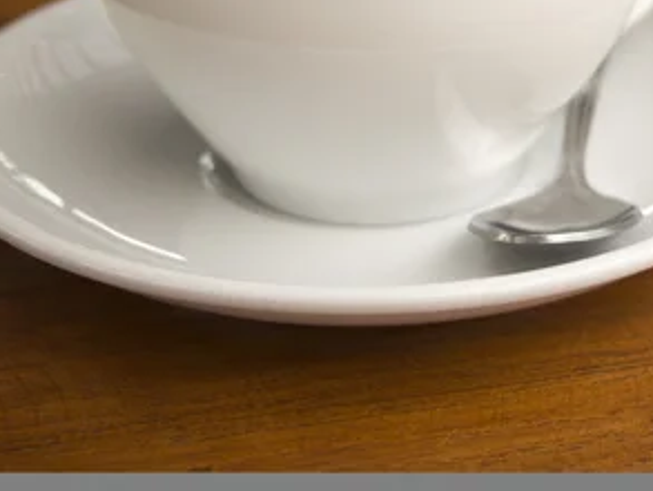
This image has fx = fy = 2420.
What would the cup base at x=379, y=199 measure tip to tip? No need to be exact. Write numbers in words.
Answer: five centimetres
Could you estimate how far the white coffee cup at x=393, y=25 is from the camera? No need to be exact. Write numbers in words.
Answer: forty-one centimetres
